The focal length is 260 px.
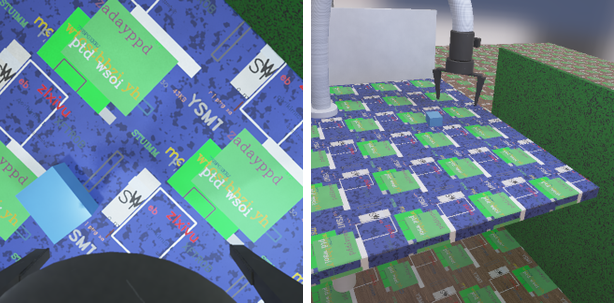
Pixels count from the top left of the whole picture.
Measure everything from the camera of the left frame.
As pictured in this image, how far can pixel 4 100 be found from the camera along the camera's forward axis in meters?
0.223

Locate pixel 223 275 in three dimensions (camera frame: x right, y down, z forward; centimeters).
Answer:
(6.4, 11.0, 23.2)

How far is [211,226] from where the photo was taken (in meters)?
0.229

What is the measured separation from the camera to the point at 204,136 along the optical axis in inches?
8.79

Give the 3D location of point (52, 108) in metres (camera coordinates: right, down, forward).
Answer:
(-0.086, -0.037, 0.223)

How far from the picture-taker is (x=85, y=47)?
0.718 ft

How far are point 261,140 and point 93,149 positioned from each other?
14.4cm

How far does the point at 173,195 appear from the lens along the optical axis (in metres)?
0.227

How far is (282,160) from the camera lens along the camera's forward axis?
0.736ft

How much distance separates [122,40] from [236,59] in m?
0.097

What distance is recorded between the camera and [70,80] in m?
0.221

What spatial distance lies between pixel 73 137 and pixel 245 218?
0.166m

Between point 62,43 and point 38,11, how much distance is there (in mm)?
33

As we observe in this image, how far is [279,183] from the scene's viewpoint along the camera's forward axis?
0.226m
